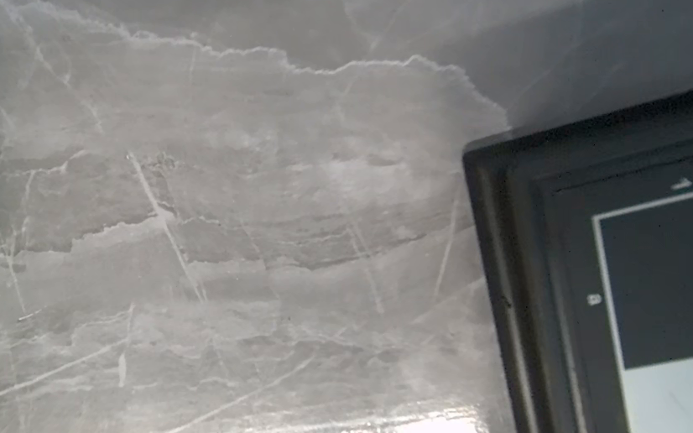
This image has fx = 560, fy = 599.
The camera sees pixel (x=73, y=195) at a depth of 17.3 cm.
The camera sees pixel (x=584, y=163) at a depth of 14.9 cm.
The camera sees pixel (x=273, y=44) at a depth of 17.3 cm.
